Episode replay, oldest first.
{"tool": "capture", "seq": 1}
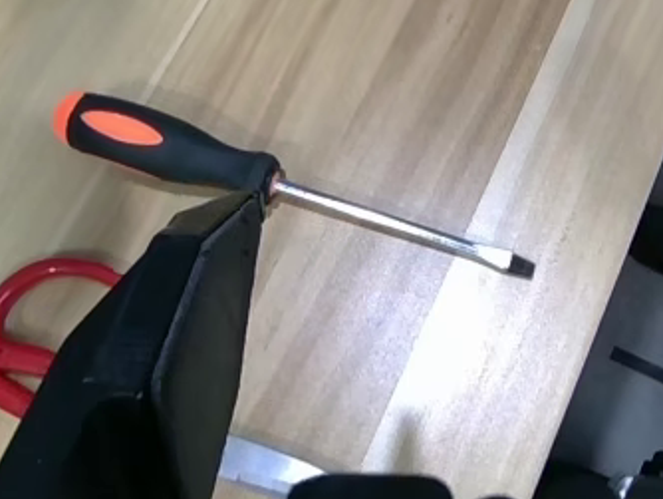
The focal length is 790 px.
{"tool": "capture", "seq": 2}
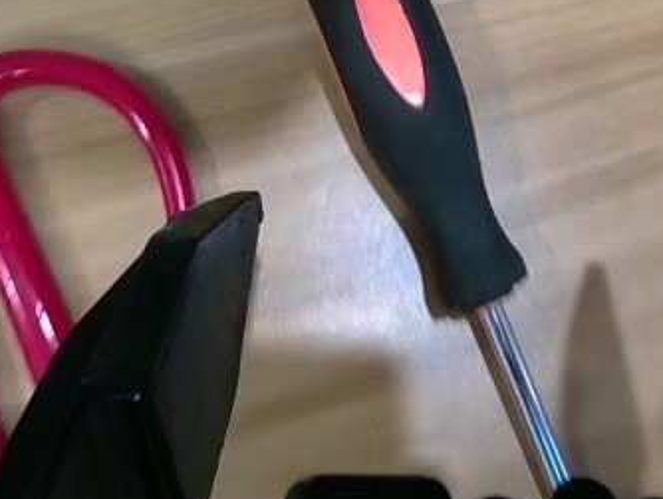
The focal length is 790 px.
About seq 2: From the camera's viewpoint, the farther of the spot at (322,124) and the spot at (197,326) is the spot at (322,124).
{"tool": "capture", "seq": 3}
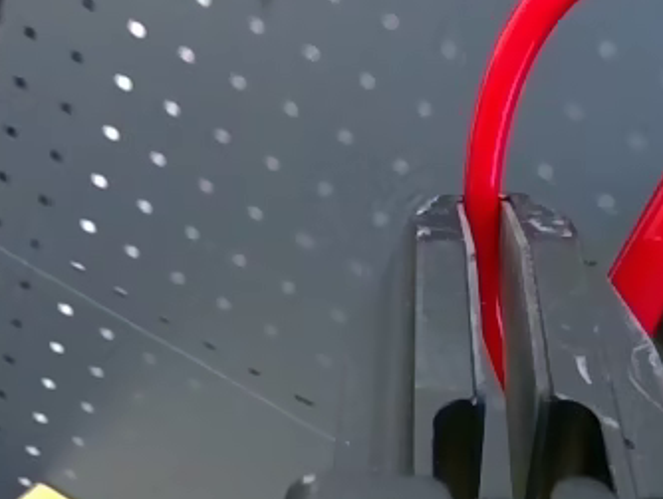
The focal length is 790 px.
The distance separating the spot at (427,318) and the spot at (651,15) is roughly 19.5 cm.
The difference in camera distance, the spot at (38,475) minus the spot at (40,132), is 7.8 cm.
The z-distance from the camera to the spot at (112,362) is 38.2 cm.
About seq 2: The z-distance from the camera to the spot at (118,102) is 16.6 cm.
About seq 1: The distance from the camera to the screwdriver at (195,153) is 28.4 cm.
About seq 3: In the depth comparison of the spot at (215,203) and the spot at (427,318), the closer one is the spot at (427,318).
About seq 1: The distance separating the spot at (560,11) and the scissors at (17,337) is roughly 23.1 cm.
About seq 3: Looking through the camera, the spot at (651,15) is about 23.9 cm away.
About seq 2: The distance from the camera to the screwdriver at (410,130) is 15.2 cm.
